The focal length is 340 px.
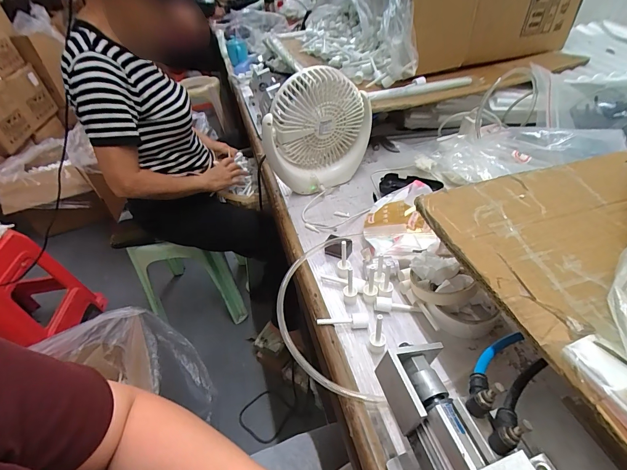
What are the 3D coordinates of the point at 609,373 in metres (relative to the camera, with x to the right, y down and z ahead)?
(0.190, 0.089, 0.217)

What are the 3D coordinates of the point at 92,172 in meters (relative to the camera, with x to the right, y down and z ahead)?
(-0.903, -0.254, 1.374)

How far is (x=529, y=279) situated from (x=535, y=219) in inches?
3.62

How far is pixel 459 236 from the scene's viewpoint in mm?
340

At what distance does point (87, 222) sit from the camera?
1608 millimetres

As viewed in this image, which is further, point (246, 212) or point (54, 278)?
point (54, 278)

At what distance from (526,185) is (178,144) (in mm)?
780

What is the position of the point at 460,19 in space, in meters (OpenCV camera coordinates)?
(0.315, -0.461, 0.719)

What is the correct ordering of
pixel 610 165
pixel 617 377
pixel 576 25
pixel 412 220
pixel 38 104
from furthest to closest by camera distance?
pixel 38 104, pixel 576 25, pixel 412 220, pixel 610 165, pixel 617 377

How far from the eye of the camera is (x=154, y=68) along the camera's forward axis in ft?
2.61

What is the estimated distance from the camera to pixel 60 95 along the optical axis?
7.390 ft

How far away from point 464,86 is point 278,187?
0.45 meters

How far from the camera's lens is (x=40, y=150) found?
1815 mm

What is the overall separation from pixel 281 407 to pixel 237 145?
2.929 ft

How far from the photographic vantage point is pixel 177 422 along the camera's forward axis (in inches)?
10.78

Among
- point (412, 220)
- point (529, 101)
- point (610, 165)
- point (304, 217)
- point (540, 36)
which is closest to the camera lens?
point (610, 165)

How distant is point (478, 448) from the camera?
0.24 meters

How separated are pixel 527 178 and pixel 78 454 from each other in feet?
1.62

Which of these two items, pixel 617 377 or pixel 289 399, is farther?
pixel 289 399

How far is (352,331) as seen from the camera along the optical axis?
1.407 ft

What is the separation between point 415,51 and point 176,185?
60.5cm

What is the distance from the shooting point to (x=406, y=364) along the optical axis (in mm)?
313

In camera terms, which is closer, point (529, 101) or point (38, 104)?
point (529, 101)
